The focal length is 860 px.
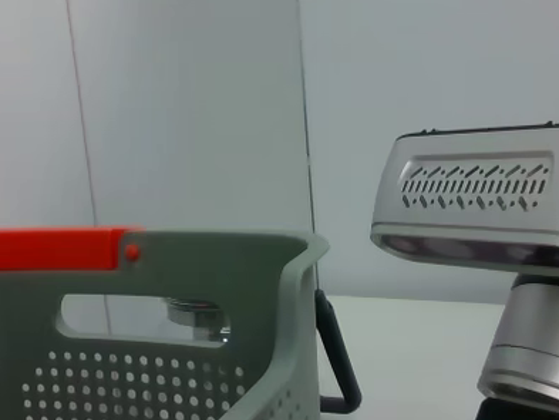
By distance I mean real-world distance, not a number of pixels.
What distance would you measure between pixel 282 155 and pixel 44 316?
0.490 meters

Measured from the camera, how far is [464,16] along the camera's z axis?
91.1 centimetres

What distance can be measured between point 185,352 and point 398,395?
28.4cm

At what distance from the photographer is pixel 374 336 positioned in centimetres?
83.7

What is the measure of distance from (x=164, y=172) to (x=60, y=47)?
0.523 ft

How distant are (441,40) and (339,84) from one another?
0.117 meters

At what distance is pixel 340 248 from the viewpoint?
3.305 ft

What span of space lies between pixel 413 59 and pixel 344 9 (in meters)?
0.091

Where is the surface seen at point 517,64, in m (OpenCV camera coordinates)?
(0.237, -0.146, 0.903)

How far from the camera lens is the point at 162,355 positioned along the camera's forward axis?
469 mm

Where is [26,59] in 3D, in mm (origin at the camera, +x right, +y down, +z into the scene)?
(-173, -104, 586)

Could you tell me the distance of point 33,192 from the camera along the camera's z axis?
59.0cm

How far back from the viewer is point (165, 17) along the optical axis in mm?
742

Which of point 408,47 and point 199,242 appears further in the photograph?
point 408,47

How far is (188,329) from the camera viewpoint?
2.079 ft

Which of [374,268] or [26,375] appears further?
[374,268]

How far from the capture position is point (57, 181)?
24.17 inches

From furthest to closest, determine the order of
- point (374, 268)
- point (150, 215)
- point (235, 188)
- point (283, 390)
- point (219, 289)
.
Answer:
point (374, 268) > point (235, 188) > point (150, 215) > point (219, 289) > point (283, 390)

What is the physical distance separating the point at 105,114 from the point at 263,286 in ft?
0.951

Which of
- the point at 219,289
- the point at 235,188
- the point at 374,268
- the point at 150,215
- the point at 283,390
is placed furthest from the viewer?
the point at 374,268

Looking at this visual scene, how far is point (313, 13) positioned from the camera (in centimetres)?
96.3

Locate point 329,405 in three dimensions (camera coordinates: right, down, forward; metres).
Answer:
(0.036, 0.141, 0.629)

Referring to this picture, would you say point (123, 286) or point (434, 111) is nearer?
point (123, 286)
